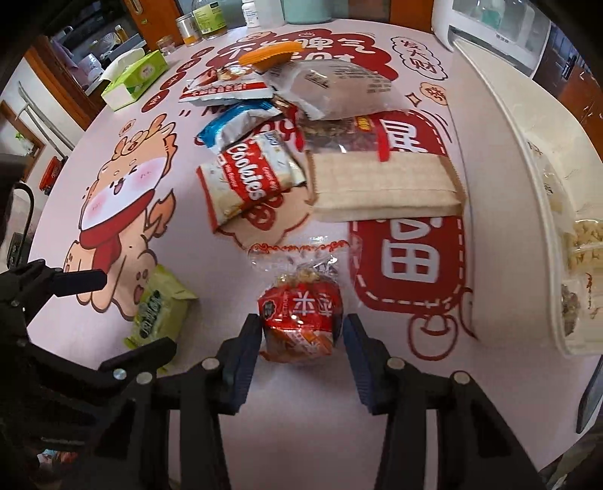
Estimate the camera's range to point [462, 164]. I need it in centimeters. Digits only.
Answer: 16.5
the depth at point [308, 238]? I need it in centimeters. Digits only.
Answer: 15.7
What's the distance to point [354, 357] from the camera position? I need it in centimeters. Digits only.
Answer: 9.2
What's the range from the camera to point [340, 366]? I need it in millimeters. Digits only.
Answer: 130
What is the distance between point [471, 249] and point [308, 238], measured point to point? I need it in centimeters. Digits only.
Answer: 12.6
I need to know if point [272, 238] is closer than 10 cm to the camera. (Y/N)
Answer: N
